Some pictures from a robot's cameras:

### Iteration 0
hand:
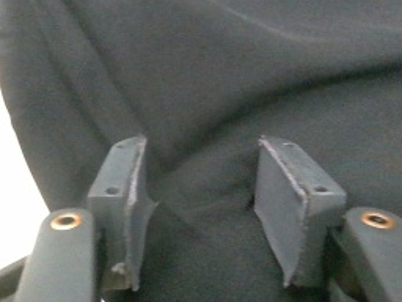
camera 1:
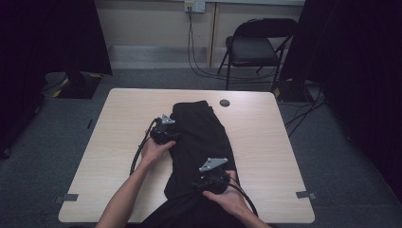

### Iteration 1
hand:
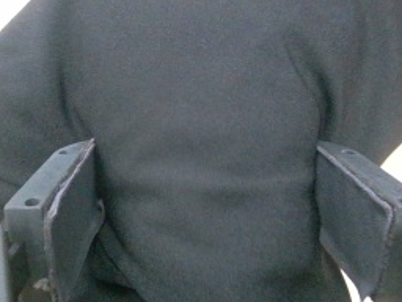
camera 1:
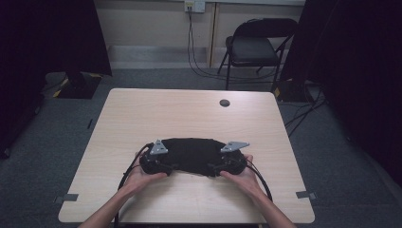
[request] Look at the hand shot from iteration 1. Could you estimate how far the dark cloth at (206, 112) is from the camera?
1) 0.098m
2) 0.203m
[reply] 1) 0.098m
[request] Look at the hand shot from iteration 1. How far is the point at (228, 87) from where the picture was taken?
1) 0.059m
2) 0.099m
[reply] 2) 0.099m
